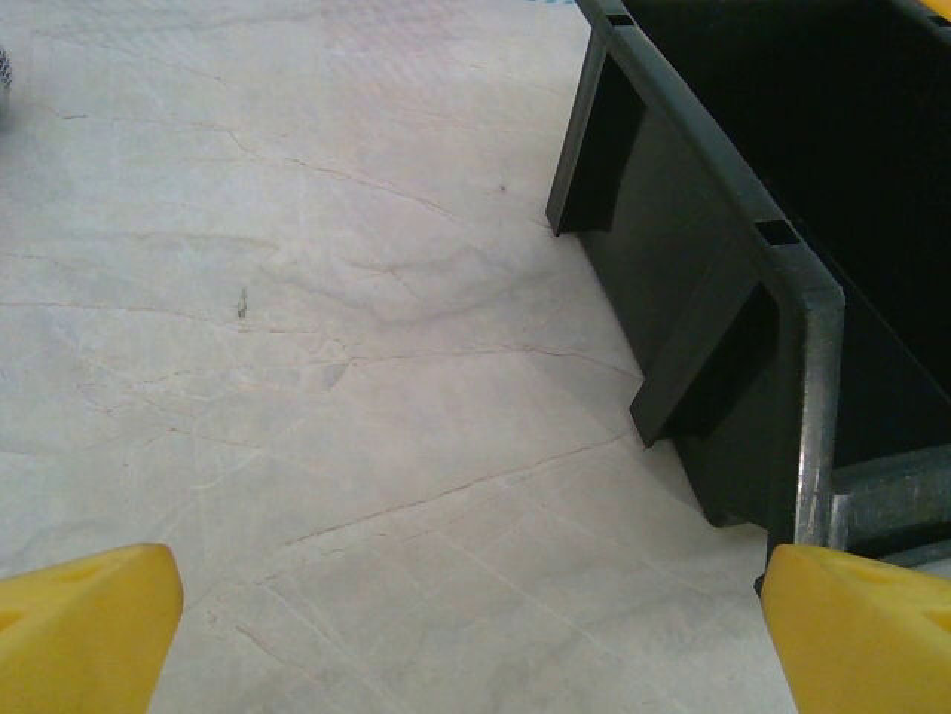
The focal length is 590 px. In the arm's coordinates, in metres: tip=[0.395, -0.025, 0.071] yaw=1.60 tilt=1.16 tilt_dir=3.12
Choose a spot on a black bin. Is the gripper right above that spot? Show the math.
Black bin: pixel (751, 189)
Spot straight below the gripper: (447, 661)
Gap right in the picture ≈ 0.056 m
Gap up in the picture ≈ 0.070 m
Picture right, in the arm's axes = (cos(yaw), sin(yaw)) = (cos(1.60), sin(1.60)) = (-0.029, 1.000)
Picture up, in the arm's axes = (-sin(yaw), cos(yaw)) = (-1.000, -0.029)
Move = gap right × picture right + gap up × picture up = 0.056 × (-0.029, 1.000) + 0.070 × (-1.000, -0.029) = (-0.072, 0.054) m
New position = tip + move = (0.395, -0.025) + (-0.072, 0.054) = (0.323, 0.029) m
Distance to move = √((-0.072)² + 0.054²) = 0.090 m
Lined up (within 0.02 m)? 0.090 ≥ 0.02, so no
